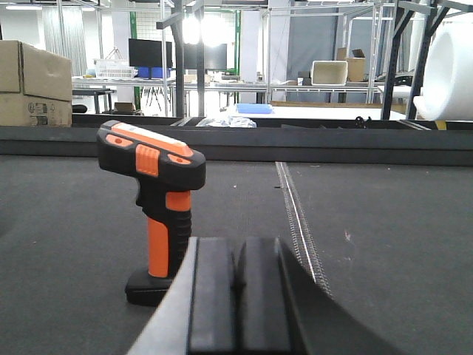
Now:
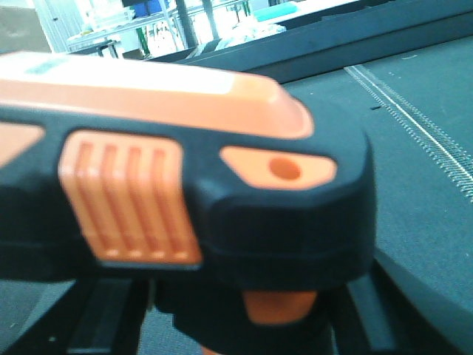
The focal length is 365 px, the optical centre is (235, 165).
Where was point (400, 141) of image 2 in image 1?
[278, 205]
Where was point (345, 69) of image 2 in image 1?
[275, 162]
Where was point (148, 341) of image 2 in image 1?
[115, 255]
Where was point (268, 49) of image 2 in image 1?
[228, 136]
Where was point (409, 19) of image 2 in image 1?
[320, 143]
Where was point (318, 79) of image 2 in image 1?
[256, 164]
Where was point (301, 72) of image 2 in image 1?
[246, 157]
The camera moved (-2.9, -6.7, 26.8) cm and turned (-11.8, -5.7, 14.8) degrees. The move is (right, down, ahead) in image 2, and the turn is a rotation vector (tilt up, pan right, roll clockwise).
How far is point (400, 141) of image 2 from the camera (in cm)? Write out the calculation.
Match in image 1: (278, 205)
Lens distortion: small
With the camera's turn undone = (278, 205) rotated by (11.8, 5.7, -14.8) degrees = (314, 113)
Parallax in x = 314 - 400 = -86 px
Pixels from centre = 314 - 235 = 79 px
Depth = (focal length * move right - pixels from centre * move ahead) / parallax = (365 * (-2.9) - 79 * 26.8) / (-86) = (-1058.5 - 2117.2) / (-86) = -3175.7 / (-86) = 36.9 cm
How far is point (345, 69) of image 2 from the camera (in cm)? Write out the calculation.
Match in image 1: (275, 162)
Lens distortion: small
With the camera's turn undone = (275, 162) rotated by (11.8, 5.7, -14.8) degrees = (301, 70)
Parallax in x = 301 - 345 = -44 px
Pixels from centre = 301 - 235 = 66 px
Depth = (focal length * move right - pixels from centre * move ahead) / parallax = (365 * (-2.9) - 66 * 26.8) / (-44) = (-1058.5 - 1768.8) / (-44) = -2827.3 / (-44) = 64.3 cm
